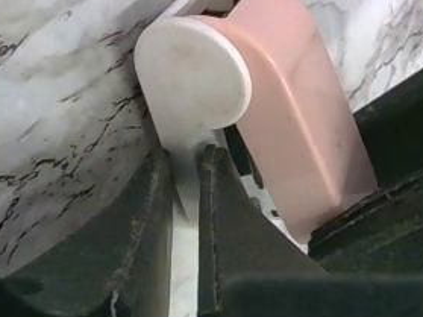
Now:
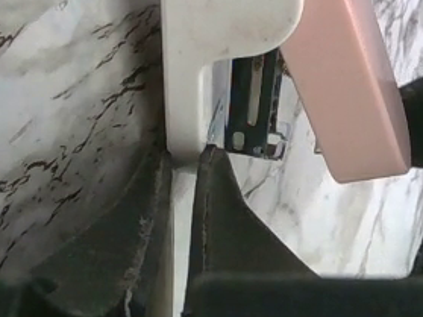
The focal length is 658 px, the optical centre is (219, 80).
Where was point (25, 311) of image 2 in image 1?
on the gripper
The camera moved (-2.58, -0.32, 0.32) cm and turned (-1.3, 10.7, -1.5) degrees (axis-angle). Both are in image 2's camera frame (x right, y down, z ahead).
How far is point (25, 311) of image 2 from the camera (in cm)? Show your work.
Same point in image 1: it moves with the camera, so can't triangulate
Estimated depth ≈ 3.4 cm
